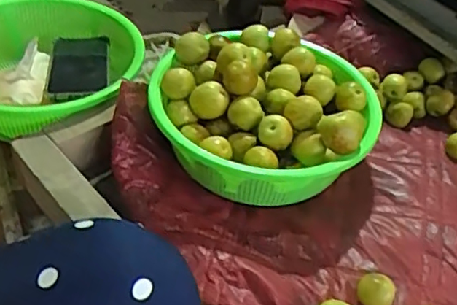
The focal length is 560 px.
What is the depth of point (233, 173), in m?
0.616
